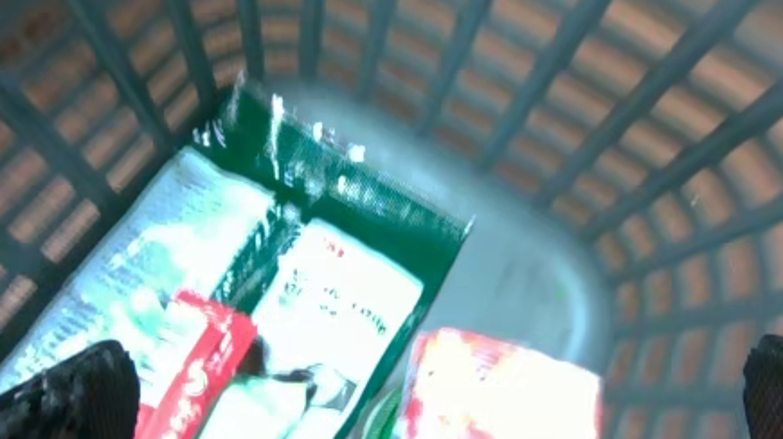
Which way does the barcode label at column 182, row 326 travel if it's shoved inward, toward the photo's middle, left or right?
Right
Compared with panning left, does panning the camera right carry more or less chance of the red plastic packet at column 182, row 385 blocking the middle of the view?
Less
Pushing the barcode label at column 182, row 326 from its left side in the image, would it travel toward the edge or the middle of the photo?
The middle
